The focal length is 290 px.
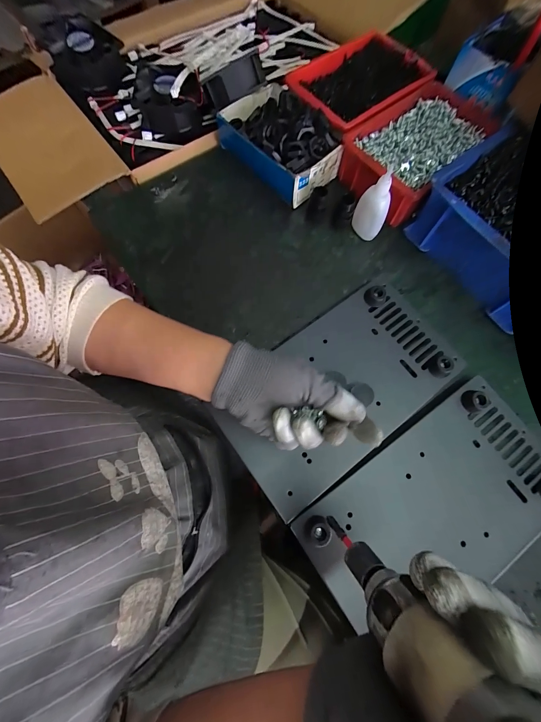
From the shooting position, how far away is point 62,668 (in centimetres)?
15.7

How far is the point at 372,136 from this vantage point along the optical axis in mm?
400

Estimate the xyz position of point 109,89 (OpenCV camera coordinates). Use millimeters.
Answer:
(-251, -425, 451)

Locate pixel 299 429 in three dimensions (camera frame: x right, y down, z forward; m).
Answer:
(0.023, 0.055, 0.232)

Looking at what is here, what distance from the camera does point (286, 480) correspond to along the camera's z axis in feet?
0.96

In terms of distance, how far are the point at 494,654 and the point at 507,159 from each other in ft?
1.54

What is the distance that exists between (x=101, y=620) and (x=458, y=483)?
1.050ft

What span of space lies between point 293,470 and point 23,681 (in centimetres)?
21.6

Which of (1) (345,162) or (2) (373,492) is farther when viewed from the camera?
(1) (345,162)

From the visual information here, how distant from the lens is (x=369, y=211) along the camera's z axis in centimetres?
36.7

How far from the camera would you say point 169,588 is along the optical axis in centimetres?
22.7

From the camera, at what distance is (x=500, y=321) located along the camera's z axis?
36.1cm

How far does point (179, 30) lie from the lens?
52.5 centimetres

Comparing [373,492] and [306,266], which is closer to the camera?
[373,492]

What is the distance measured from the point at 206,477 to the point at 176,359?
0.18 meters

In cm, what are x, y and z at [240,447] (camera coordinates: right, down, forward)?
(-3.1, 9.1, 30.3)

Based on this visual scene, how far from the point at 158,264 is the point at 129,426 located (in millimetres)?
232

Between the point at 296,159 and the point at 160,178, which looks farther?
the point at 160,178

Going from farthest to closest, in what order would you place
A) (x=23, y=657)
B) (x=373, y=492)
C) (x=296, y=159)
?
(x=296, y=159) → (x=373, y=492) → (x=23, y=657)

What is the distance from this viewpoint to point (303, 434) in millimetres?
235

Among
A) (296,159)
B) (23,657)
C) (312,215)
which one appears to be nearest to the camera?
(23,657)

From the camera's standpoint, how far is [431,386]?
0.33 meters

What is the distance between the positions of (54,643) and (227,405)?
0.17m
